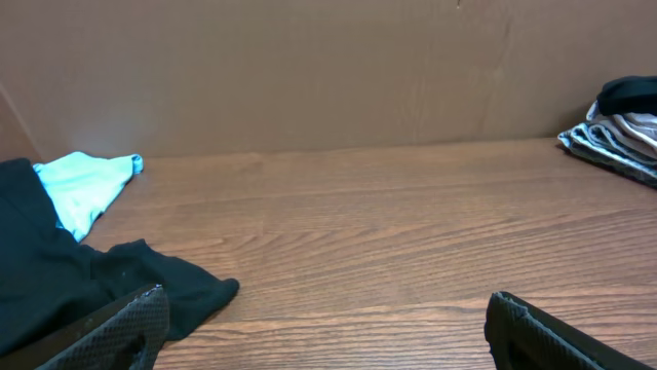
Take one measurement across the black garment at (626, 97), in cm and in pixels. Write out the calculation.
Actual size ≈ 5.4 cm
Endpoints: (626, 77), (627, 112)
Size in pixels = √((627 − 626)² + (112 − 77)²) = 35 px
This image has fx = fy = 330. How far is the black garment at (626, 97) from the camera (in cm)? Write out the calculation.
Distance from the camera = focal length × actual size ÷ size in pixels = 330 × 5.4 ÷ 35 = 50.9 cm
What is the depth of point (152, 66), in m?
0.51
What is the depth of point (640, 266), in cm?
34.5
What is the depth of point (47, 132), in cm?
55.0
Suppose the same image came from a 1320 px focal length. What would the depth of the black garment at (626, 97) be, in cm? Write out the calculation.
Distance from the camera = focal length × actual size ÷ size in pixels = 1320 × 5.4 ÷ 35 = 203.7 cm
